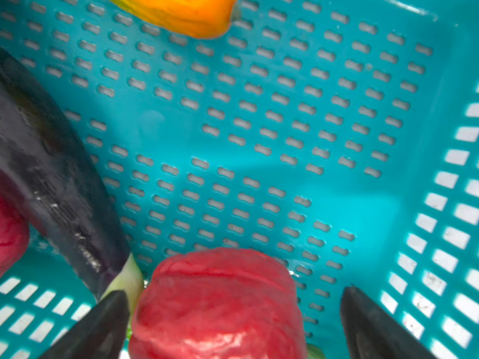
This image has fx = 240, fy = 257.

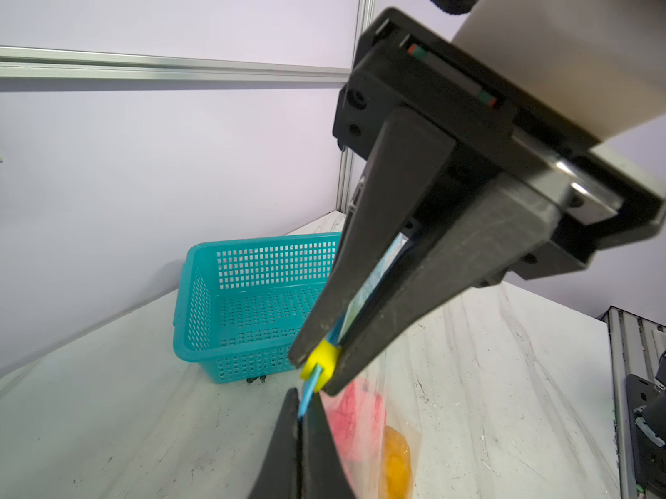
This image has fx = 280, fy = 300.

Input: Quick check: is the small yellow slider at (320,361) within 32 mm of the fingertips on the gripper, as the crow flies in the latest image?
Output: yes
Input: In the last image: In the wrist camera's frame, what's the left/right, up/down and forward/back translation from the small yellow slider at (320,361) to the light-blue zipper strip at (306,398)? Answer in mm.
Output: 4 mm left; 10 mm down; 2 mm back
